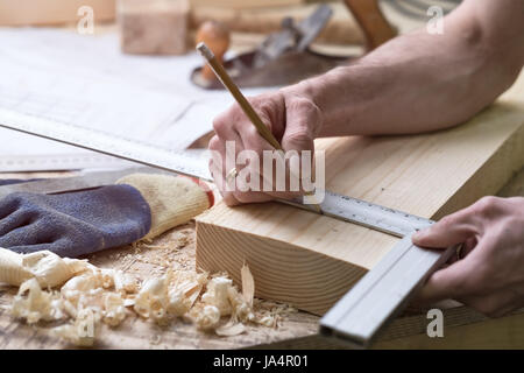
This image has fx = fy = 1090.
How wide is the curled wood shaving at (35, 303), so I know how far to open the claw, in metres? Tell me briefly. The estimated width of the curled wood shaving at (35, 303) is 0.037 m.
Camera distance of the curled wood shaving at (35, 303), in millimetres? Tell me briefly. The camera sees the curled wood shaving at (35, 303) at a depth of 944 mm.
